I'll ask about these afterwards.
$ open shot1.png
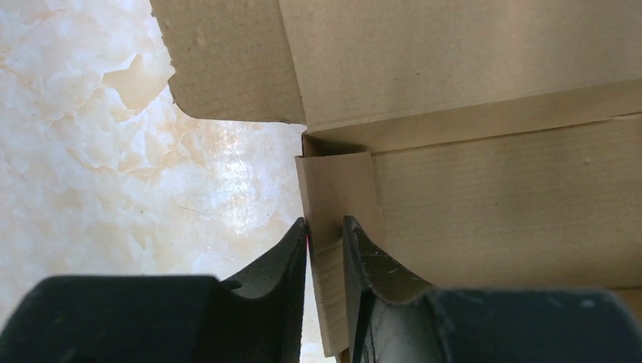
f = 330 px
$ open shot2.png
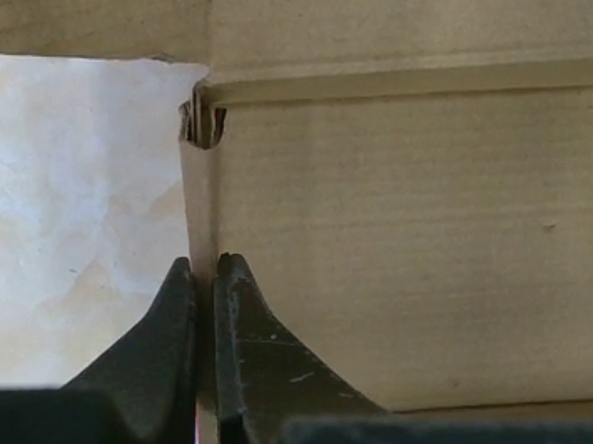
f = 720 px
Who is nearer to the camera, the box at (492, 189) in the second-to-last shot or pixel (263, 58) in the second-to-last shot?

It looks like pixel (263, 58) in the second-to-last shot is nearer.

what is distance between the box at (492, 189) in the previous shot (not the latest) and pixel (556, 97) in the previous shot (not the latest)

~6.4 cm

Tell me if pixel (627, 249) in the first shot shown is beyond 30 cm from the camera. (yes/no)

no

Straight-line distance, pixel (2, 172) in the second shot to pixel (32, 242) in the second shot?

About 1.9 cm apart.

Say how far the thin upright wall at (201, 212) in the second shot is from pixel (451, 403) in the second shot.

I'd say 10.1 cm.

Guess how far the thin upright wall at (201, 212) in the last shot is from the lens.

Somewhere near 13.9 cm.

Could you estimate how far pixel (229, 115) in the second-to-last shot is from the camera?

It's roughly 12.3 cm from the lens.

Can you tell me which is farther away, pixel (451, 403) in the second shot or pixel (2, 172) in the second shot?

The farther one is pixel (451, 403) in the second shot.

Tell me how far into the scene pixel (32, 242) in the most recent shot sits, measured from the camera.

Somewhere near 17.6 cm.

